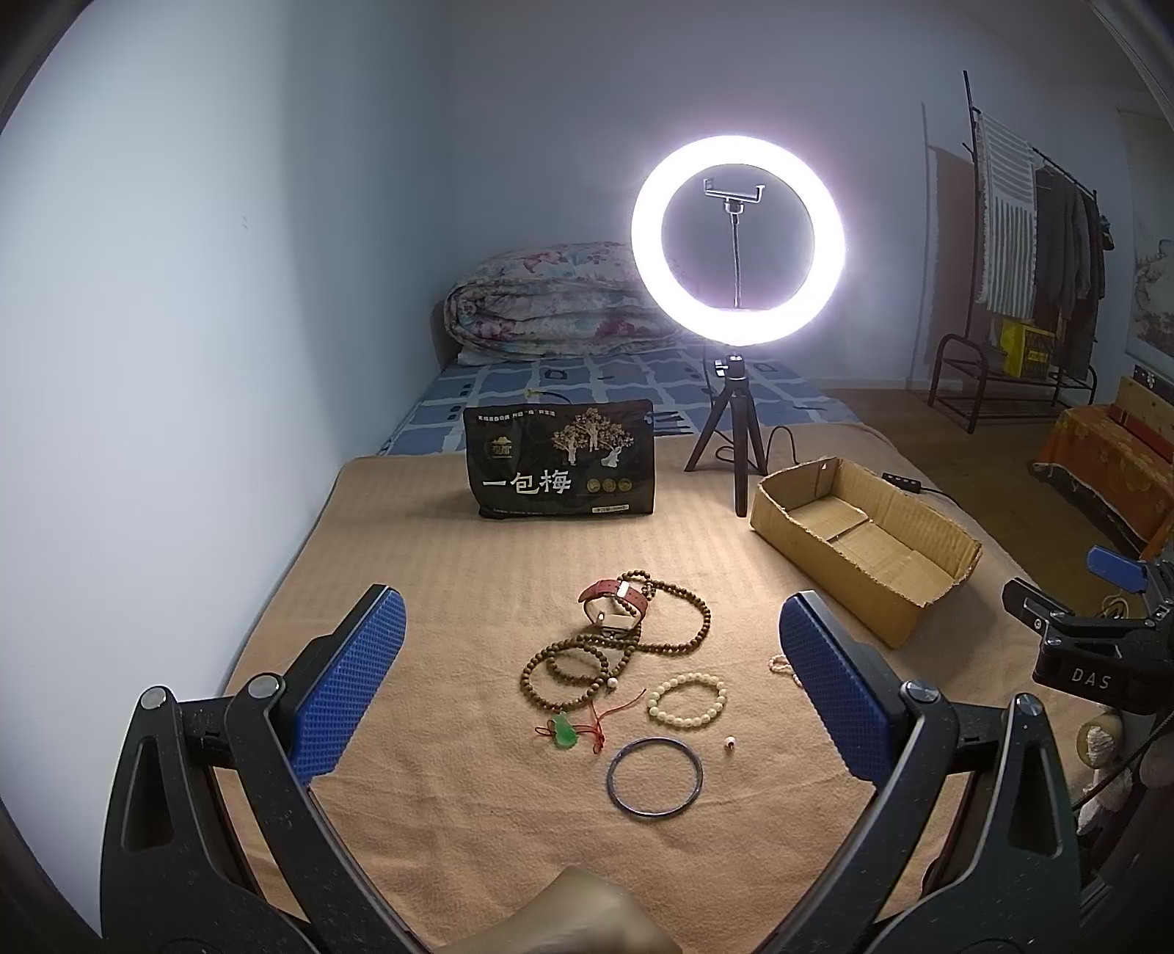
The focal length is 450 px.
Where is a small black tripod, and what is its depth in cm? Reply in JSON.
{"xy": [735, 392], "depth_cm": 55.6}
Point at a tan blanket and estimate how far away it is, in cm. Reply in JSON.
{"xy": [462, 813], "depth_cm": 24.4}
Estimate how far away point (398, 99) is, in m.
0.773
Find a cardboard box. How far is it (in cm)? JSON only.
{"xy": [878, 548], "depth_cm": 46.3}
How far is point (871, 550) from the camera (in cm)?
46.2
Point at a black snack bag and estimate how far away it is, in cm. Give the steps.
Location: (536, 459)
Opposite edges: (466, 462), (653, 456)
Apparent span = sqrt((653 - 466)**2 + (462 - 456)**2) = 187 px
Physical span ~ 23.3 cm
Distance from the camera = focal length * physical span / apparent span = 450 * 23.3 / 187 = 56.1 cm
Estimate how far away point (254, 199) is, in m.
0.384
